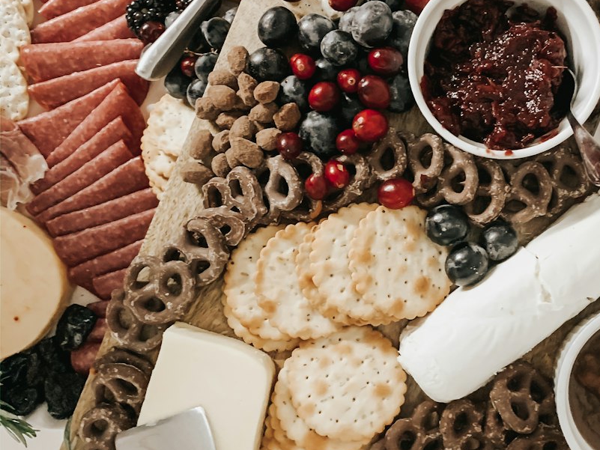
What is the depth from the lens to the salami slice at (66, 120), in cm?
67.2
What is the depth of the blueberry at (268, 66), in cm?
57.3
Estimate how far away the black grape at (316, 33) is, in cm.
56.8
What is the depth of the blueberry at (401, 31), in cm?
56.4
